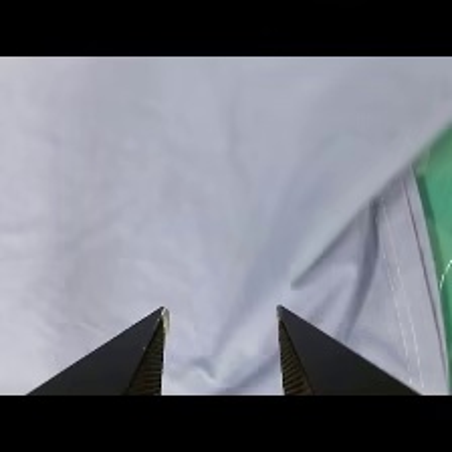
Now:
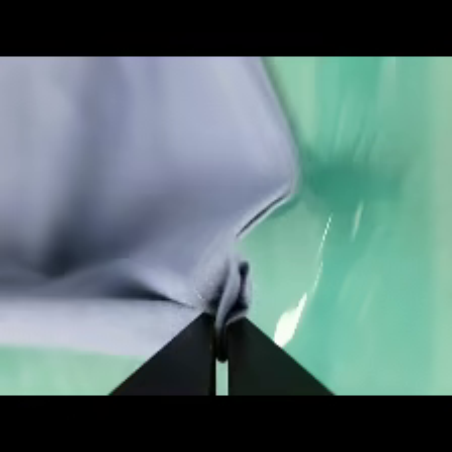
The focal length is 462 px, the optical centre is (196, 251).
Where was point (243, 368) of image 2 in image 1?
on the gripper
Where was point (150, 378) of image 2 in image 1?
on the gripper
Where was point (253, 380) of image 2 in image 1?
on the gripper
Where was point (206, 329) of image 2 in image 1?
on the gripper
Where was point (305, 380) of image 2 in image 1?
on the gripper
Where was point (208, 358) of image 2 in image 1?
on the gripper
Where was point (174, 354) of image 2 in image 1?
on the gripper
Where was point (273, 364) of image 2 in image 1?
on the gripper
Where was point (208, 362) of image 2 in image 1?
on the gripper
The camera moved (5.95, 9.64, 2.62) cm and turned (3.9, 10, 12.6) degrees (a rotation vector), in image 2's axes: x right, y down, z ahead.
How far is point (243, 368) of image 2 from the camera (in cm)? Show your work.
Match in image 1: it moves with the camera, so can't triangulate
Depth by eye ~ 12.4 cm
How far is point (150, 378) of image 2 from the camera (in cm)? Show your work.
Match in image 1: it moves with the camera, so can't triangulate
Depth by eye ~ 11.0 cm
